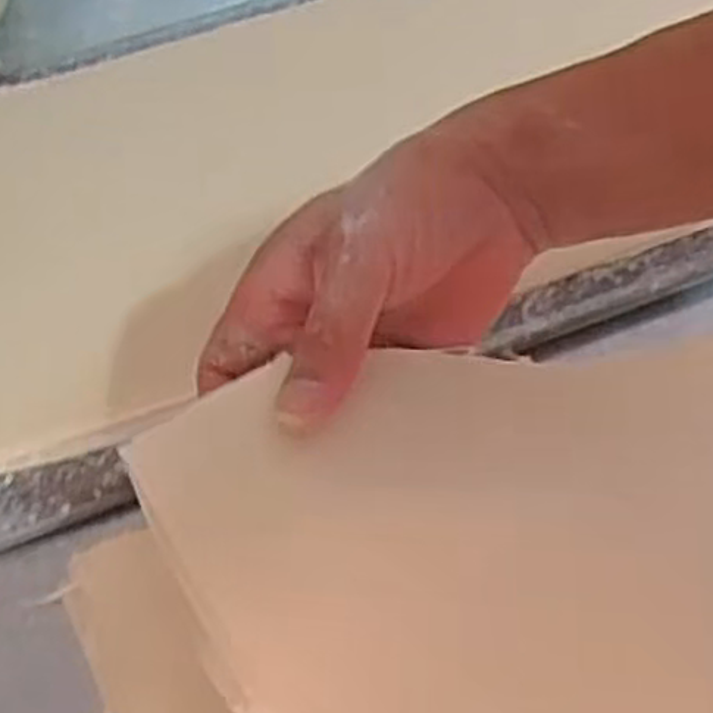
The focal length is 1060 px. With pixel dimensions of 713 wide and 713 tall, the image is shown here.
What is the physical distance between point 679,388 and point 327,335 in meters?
0.197

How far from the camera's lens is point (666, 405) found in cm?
47.7

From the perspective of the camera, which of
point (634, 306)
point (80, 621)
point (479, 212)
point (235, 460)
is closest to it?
point (235, 460)

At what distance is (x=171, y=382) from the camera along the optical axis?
50.6cm

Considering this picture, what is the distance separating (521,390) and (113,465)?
0.629 ft

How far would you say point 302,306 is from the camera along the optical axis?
40.1 cm

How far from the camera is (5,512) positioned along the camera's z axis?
1.563 feet

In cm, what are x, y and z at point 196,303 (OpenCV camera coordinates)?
(-8.0, -2.6, 52.6)

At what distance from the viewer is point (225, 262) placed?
540 mm

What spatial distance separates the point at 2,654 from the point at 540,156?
0.309m

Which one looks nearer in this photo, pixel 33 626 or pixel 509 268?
pixel 509 268

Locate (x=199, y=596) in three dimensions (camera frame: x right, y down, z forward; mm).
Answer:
(-54, 82, 358)

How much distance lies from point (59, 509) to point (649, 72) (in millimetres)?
309

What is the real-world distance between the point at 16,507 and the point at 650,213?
0.989 feet

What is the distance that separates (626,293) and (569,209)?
18.0 centimetres

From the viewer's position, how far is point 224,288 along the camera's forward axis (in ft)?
1.754

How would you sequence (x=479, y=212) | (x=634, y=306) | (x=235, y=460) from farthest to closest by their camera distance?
1. (x=634, y=306)
2. (x=479, y=212)
3. (x=235, y=460)

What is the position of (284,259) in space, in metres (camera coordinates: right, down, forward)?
(-0.028, -0.037, 0.405)

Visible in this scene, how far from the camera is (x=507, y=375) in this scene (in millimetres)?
451

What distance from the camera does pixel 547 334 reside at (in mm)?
559

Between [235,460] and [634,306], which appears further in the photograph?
[634,306]

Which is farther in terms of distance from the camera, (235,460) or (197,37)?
(197,37)

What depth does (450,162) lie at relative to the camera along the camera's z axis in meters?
0.404
